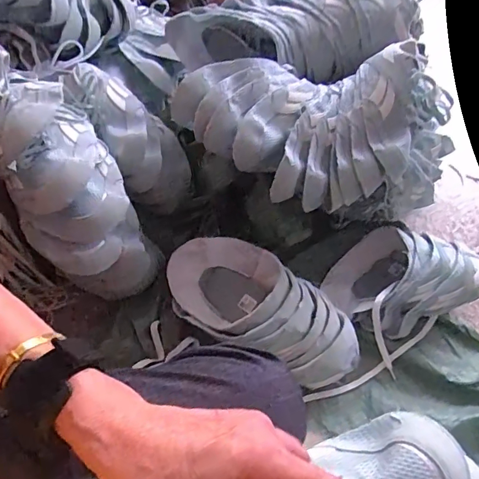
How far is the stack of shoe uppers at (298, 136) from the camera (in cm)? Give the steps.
Edge pixels: (174, 94), (424, 65)
Real size ~ 40.3 cm
Size in pixels = sqrt((424 - 174)**2 + (94 - 65)**2) = 252 px
Focal length ~ 430 px
Distance = focal length * real size / size in pixels = 430 * 40.3 / 252 = 68.8 cm
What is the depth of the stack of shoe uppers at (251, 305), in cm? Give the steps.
Edge pixels: (171, 256), (359, 359)
Real size ~ 36.2 cm
Size in pixels = sqrt((359 - 171)**2 + (359 - 256)**2) = 214 px
Distance = focal length * real size / size in pixels = 430 * 36.2 / 214 = 72.7 cm
